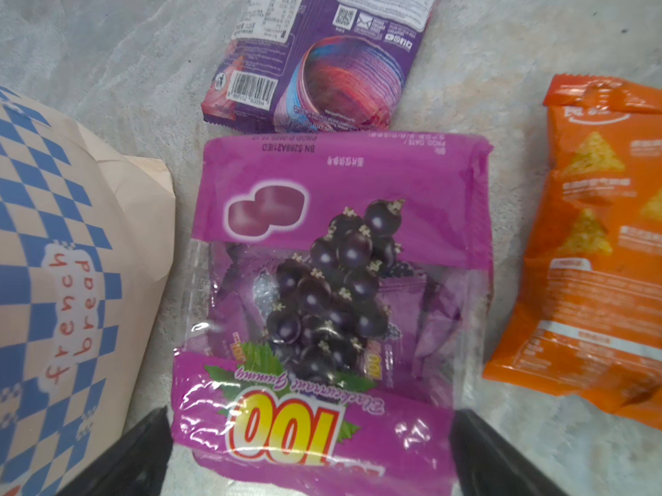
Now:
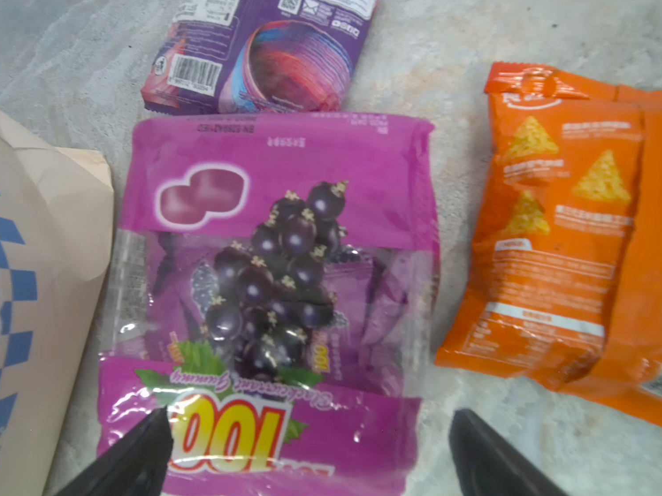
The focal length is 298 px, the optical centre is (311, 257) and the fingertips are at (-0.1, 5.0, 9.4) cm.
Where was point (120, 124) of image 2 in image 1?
[180, 134]
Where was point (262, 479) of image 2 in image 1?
[311, 472]
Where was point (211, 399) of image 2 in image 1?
[270, 396]
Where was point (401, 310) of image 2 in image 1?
[454, 325]
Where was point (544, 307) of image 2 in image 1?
[603, 329]
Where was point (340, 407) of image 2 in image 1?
[391, 413]
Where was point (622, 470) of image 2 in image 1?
out of view
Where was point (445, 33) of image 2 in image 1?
[502, 42]
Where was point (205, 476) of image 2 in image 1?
[260, 464]
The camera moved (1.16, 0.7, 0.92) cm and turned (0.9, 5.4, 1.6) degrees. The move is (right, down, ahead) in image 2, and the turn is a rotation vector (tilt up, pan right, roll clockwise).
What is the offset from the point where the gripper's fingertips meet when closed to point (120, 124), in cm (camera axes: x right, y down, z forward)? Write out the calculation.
Same point in image 1: (180, 134)
Lens distortion: small
Corrected for the turn = (180, 134) rotated by (-0.9, -5.4, -1.6) degrees = (142, 138)
Shift in x = 142 - 120 = 22 px
Pixels from centre = 142 - 311 = -169 px
Depth = (focal length * move right - pixels from centre * move ahead) / shift = (298 * 1.16 - (-169) * 0.92) / 22 = (345.68 - (-155.48)) / 22 = 501.16 / 22 = 22.8 cm
Right of the camera ≈ -14.6 cm
Down from the camera ≈ -9.5 cm
Offset = (right, down, depth) - fingertips = (-14.6, -9.5, 22.8) - (-0.1, 5.0, 9.4) = (-14.5, -14.5, 13.4) cm
Between the fingers? no
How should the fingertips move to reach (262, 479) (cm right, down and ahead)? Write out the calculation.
Same point in image 1: (311, 472)
Lens distortion: small
Corrected for the turn = (311, 472) rotated by (-0.9, -5.4, -1.6) degrees = (289, 480)
Shift in x = 289 - 262 = 27 px
Pixels from centre = 289 - 311 = -22 px
Depth = (focal length * move right - pixels from centre * move ahead) / shift = (298 * 1.16 - (-22) * 0.92) / 27 = (345.68 - (-20.24)) / 27 = 365.92 / 27 = 13.6 cm
Right of the camera ≈ -2.2 cm
Down from the camera ≈ 9.5 cm
Offset = (right, down, depth) - fingertips = (-2.2, 9.5, 13.6) - (-0.1, 5.0, 9.4) = (-2.1, 4.5, 4.2) cm
Between the fingers? no
